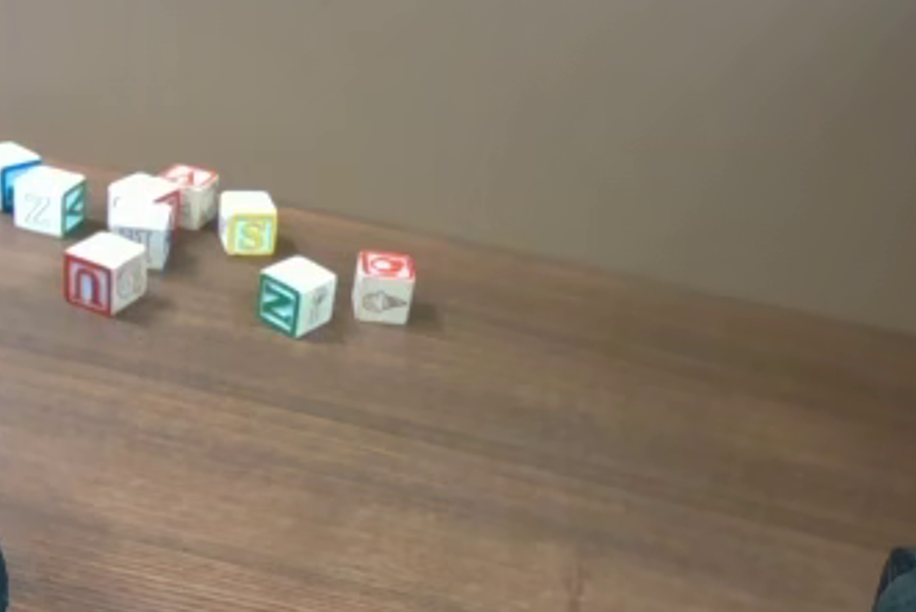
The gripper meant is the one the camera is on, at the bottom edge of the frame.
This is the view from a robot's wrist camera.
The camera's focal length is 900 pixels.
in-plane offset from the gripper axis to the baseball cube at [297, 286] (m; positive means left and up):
0.076, -0.135
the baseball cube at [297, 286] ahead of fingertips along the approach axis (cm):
34.6
